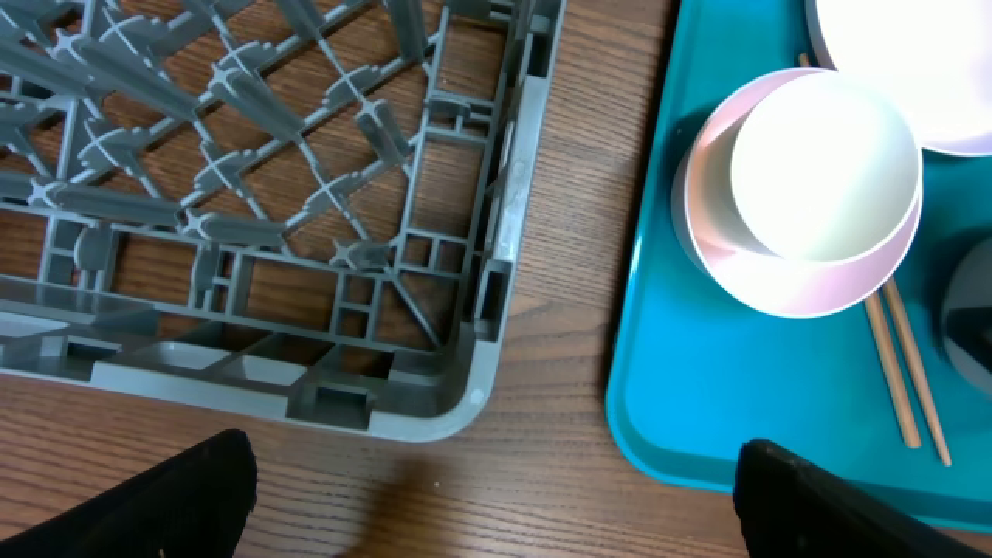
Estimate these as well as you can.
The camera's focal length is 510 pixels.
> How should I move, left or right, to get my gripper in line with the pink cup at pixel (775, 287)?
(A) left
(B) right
(B)
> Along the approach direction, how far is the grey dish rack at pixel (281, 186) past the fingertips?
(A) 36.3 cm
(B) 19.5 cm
(B)
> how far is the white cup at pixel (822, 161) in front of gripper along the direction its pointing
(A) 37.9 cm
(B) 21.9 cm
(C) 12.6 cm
(C)
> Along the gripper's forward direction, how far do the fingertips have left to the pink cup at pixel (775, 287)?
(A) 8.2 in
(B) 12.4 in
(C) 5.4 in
(C)
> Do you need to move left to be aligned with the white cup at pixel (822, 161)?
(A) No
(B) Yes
(A)
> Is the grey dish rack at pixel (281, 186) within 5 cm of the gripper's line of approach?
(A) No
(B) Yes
(A)
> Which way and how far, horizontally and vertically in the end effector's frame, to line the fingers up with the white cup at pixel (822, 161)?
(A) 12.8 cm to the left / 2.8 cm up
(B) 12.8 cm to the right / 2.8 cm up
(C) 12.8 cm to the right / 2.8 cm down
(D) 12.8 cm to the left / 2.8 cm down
(B)
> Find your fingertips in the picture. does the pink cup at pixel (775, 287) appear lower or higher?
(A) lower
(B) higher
(B)
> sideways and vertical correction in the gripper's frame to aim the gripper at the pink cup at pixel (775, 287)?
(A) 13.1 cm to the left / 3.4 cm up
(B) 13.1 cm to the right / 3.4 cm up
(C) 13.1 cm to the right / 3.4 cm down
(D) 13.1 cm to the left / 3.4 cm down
(C)
